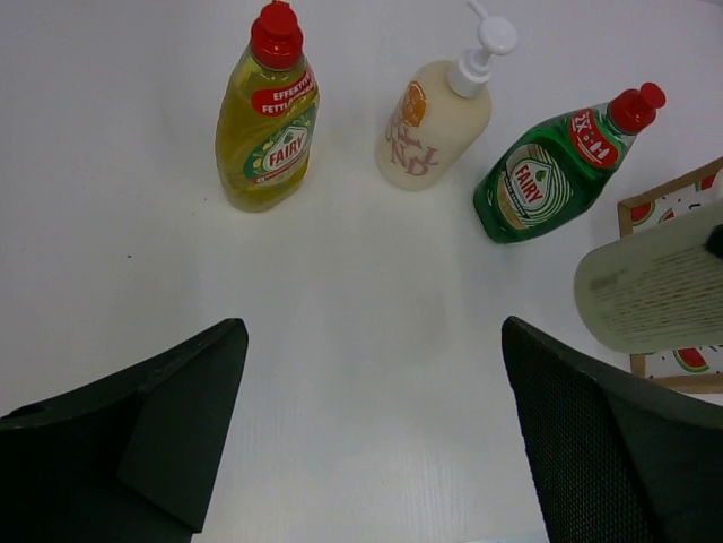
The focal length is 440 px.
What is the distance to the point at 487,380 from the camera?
43.5 cm

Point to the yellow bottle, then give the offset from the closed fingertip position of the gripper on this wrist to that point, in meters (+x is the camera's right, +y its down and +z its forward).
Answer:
(266, 119), offset (-0.067, -0.118, 0.137)

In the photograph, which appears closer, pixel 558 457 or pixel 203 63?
pixel 558 457

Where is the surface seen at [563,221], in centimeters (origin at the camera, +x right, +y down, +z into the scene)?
(17.7, -4.6, 39.8)

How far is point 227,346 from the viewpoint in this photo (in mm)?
135

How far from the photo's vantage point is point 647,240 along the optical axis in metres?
0.214

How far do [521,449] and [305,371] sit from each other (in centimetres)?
22.4

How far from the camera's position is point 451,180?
19.00 inches

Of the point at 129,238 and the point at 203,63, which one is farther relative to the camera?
the point at 203,63

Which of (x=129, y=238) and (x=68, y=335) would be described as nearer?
(x=68, y=335)

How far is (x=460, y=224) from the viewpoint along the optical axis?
1.547 feet

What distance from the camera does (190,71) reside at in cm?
43.6

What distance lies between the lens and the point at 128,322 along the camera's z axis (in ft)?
1.199

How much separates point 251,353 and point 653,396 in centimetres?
34.5

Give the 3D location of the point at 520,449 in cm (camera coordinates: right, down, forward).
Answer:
(14.9, 17.2, 42.6)

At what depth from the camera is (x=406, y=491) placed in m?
0.389

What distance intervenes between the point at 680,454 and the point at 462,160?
464mm

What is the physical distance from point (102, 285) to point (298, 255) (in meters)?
0.168

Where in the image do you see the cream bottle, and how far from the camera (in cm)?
(436, 123), 35.9 cm
